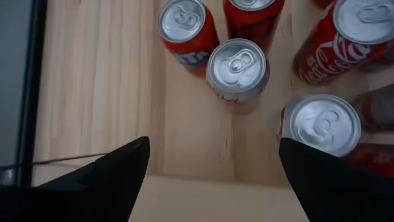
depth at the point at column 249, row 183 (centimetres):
15.6
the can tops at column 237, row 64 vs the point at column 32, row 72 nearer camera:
can tops at column 237, row 64
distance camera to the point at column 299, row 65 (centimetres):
26.6
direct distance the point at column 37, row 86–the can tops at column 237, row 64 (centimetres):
41.6
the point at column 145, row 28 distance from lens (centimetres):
35.9
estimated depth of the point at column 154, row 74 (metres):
0.344
